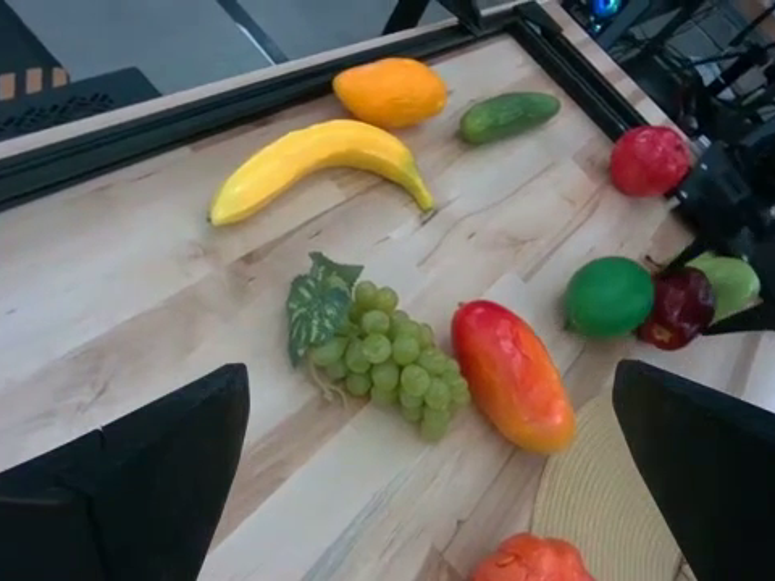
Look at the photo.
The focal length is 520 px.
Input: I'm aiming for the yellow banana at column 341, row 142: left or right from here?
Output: left
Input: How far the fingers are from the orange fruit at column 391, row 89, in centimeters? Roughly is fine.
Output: 40 cm
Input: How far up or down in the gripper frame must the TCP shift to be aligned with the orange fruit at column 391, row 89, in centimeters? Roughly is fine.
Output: 7 cm up
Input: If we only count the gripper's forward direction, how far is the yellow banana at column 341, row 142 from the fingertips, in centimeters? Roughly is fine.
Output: 33 cm
